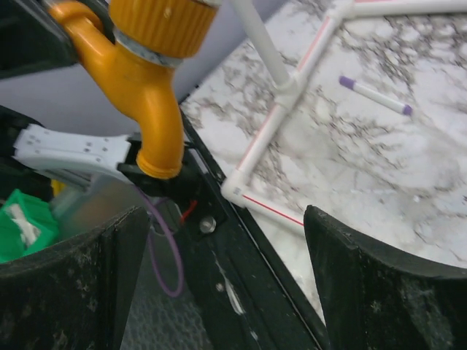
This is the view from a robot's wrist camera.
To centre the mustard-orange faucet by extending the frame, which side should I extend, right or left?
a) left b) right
a

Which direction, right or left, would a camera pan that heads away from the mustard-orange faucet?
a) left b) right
b

